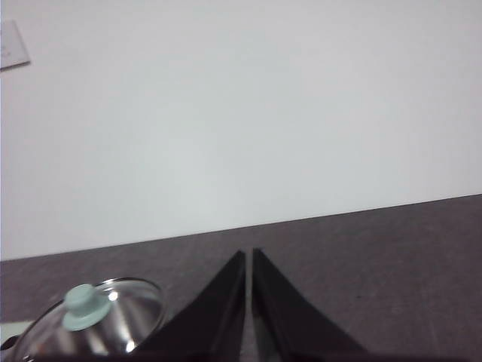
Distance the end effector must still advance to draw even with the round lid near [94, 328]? about 16.8 cm
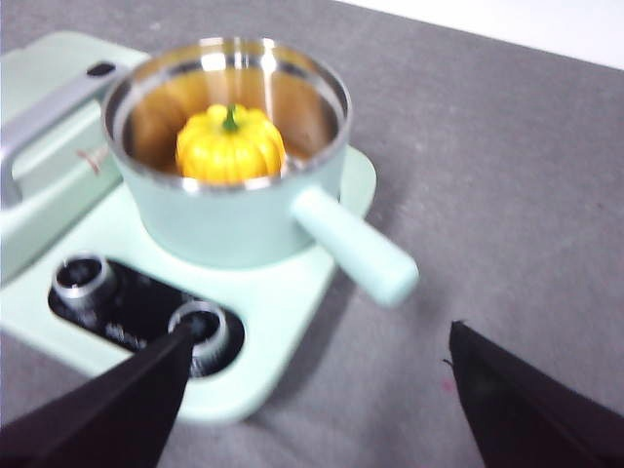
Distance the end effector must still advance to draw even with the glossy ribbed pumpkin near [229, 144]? about 21.1 cm
